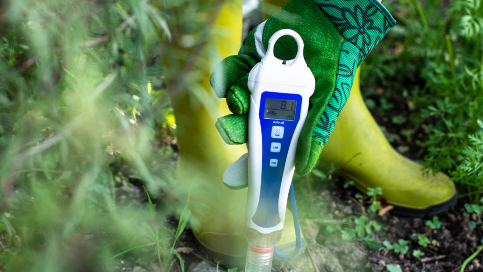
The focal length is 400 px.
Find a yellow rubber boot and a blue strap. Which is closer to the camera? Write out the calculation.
Yellow rubber boot: at (382, 163), depth ≈ 51.7 cm
Blue strap: at (297, 229), depth ≈ 35.8 cm
Depths: 35.8 < 51.7
Answer: blue strap
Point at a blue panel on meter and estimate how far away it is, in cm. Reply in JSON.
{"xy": [275, 150], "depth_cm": 30.1}
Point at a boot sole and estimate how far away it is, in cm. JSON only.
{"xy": [426, 210], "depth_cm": 51.1}
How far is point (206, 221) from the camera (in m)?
0.411
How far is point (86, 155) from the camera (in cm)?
31.2
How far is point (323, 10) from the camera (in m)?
0.297
